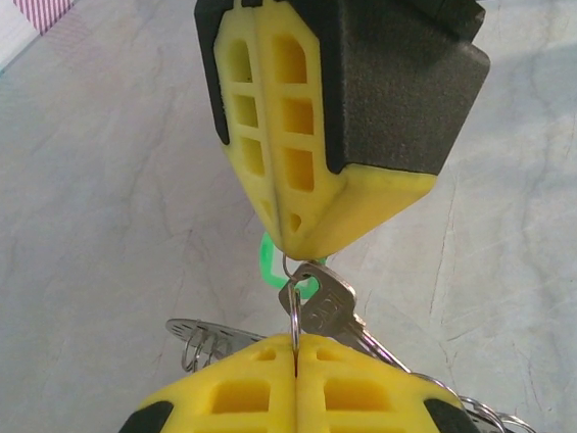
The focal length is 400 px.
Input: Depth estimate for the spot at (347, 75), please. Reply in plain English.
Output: Relative to the camera, the spot at (347, 75) sits at a depth of 70 millimetres.
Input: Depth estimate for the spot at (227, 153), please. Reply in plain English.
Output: Relative to the camera, the spot at (227, 153) sits at a depth of 113 millimetres.
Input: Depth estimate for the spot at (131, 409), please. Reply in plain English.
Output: Relative to the camera, the spot at (131, 409) sits at a depth of 251 millimetres.
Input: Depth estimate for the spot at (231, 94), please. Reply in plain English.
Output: Relative to the camera, the spot at (231, 94) sits at a depth of 101 millimetres.
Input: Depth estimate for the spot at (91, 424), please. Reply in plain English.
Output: Relative to the camera, the spot at (91, 424) sits at a depth of 252 millimetres.
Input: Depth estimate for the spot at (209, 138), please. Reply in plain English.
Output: Relative to the camera, the spot at (209, 138) sits at a depth of 376 millimetres.
